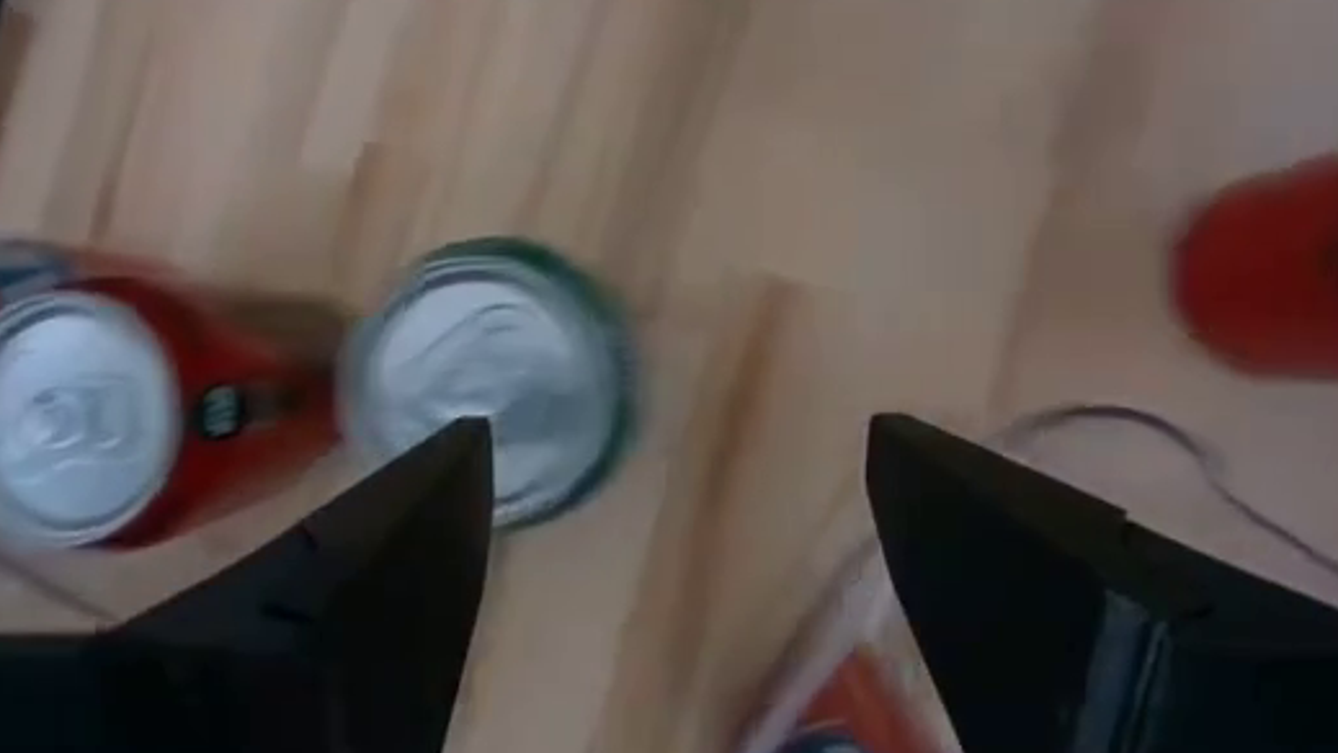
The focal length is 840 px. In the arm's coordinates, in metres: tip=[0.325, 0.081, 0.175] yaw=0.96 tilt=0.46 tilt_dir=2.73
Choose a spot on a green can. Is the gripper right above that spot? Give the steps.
Green can: at (488, 375)
Spot straight below the gripper: (680, 418)
Gap right in the image ≈ -0.038 m
Gap up in the image ≈ 0.011 m
Image right, in the arm's axes = (cos(yaw), sin(yaw)) = (cos(0.96), sin(0.96)) = (0.574, 0.819)
Image up, in the arm's axes = (-sin(yaw), cos(yaw)) = (-0.819, 0.574)
Move = gap right × image right + gap up × image up = -0.038 × (0.574, 0.819) + 0.011 × (-0.819, 0.574) = (-0.031, -0.025) m
New position = tip + move = (0.325, 0.081) + (-0.031, -0.025) = (0.294, 0.056) m
Length of the move = √((-0.031)² + (-0.025)²) = 0.040 m
Lined up (within 0.02 m)? 0.040 ≥ 0.02, so no
